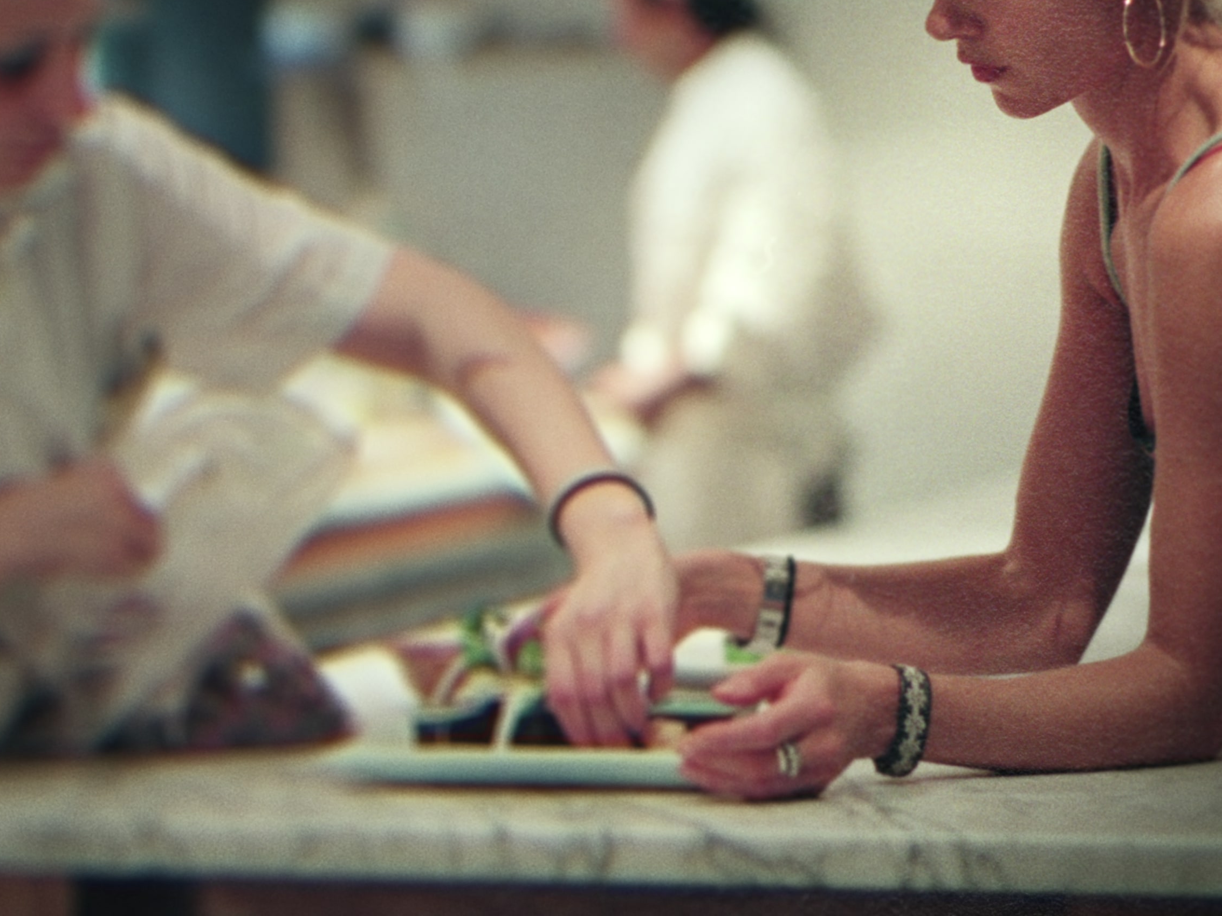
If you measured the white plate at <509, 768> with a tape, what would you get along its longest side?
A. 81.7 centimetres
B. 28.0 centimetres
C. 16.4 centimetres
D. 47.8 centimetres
B.
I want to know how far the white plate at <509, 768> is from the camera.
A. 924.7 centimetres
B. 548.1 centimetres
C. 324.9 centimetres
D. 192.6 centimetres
D.
